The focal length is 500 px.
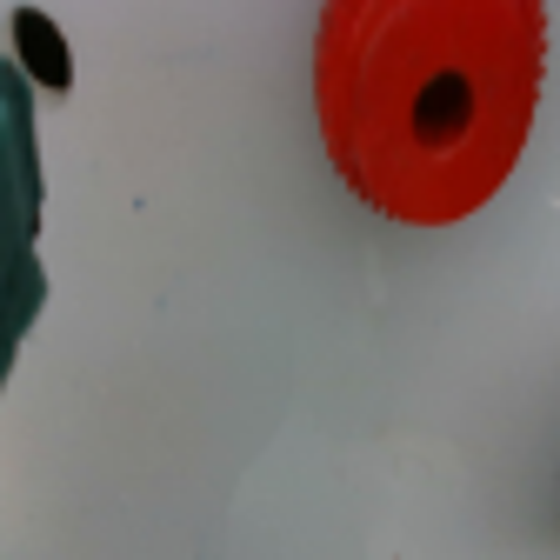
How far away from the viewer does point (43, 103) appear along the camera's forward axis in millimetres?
170

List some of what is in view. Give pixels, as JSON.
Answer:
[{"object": "red gear", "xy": [416, 110]}]

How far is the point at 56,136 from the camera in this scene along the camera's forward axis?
0.17 metres
